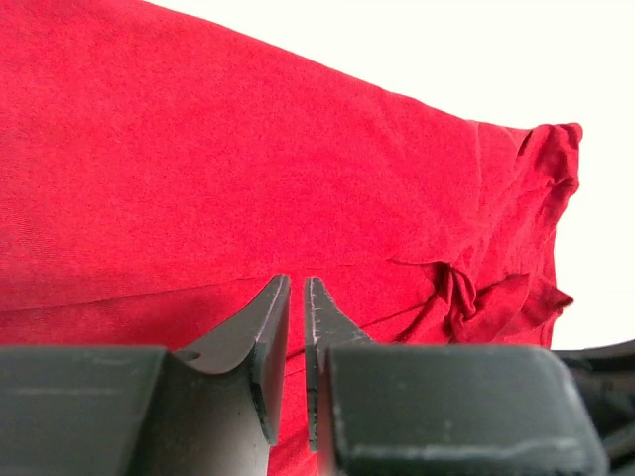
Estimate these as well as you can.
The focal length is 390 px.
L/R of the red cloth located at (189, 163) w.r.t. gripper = left
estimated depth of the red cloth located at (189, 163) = 17.5 cm
